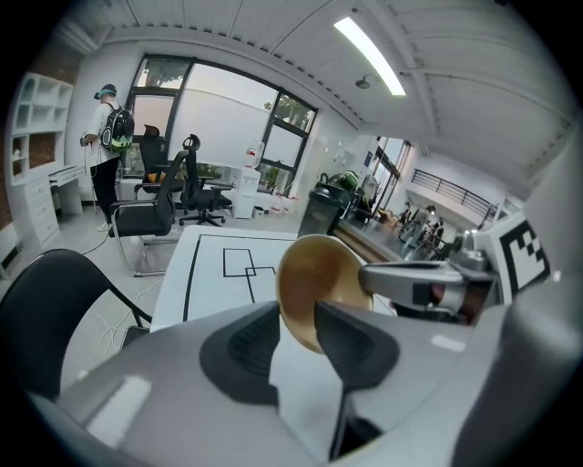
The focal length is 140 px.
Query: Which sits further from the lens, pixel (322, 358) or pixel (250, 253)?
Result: Pixel (250, 253)
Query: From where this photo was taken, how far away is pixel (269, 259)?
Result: About 34cm
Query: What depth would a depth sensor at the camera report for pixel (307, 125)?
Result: About 262cm
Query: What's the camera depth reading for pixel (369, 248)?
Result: About 265cm
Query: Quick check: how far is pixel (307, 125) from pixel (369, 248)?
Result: About 301cm
